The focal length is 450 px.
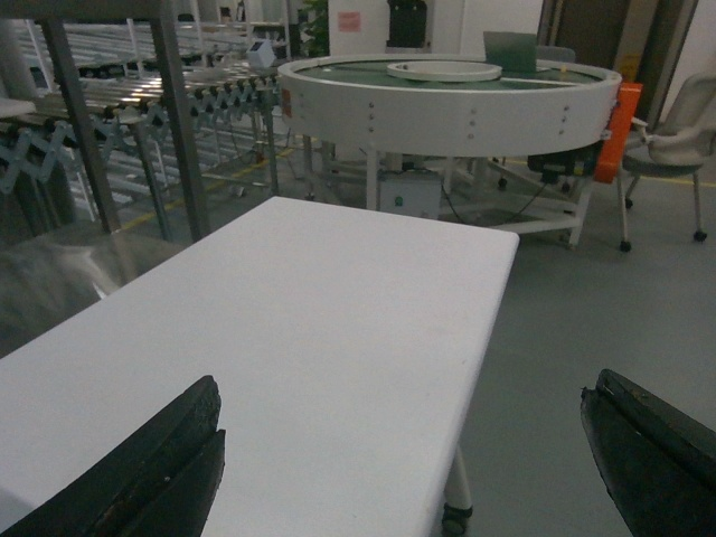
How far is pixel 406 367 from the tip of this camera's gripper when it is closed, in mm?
398

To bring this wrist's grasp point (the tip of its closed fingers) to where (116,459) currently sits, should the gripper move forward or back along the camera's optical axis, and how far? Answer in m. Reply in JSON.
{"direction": "back", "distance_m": 0.027}

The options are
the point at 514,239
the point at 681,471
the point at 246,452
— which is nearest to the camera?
the point at 681,471

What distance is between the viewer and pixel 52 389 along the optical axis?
45.8cm

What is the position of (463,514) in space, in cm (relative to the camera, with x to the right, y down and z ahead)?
(22.5, 55.4, 106.3)

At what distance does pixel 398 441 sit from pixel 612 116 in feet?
6.980

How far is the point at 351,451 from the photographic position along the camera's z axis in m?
0.393

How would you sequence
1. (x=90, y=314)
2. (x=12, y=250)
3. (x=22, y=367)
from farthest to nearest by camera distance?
(x=12, y=250) > (x=90, y=314) > (x=22, y=367)

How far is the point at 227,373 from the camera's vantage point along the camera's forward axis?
0.483m

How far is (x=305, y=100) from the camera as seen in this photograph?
1910 mm

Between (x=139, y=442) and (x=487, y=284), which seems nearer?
(x=139, y=442)

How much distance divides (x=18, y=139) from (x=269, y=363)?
1.399 metres

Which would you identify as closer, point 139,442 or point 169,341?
point 139,442

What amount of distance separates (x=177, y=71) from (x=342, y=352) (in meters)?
0.885

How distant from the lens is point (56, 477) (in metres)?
0.370

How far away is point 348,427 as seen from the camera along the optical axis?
41.6 centimetres

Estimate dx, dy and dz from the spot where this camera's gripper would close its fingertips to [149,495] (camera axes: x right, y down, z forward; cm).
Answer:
(-4.4, 1.2, -2.7)

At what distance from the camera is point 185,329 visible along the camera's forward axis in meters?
0.551

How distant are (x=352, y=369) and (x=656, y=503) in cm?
41.3

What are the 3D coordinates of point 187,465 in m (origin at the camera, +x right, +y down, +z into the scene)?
(-0.034, 0.035, 0.084)

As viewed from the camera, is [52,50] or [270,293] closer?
[270,293]

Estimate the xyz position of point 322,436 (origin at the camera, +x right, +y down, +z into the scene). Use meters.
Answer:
(-0.041, 0.141, 0.407)

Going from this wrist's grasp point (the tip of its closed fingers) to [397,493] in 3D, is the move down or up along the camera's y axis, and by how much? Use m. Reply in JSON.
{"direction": "down", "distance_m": 0.147}

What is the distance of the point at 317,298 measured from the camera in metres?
0.614

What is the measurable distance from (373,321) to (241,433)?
21.6 cm

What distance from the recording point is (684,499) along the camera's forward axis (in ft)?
0.251

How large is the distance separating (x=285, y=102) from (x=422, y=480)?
2.001 metres
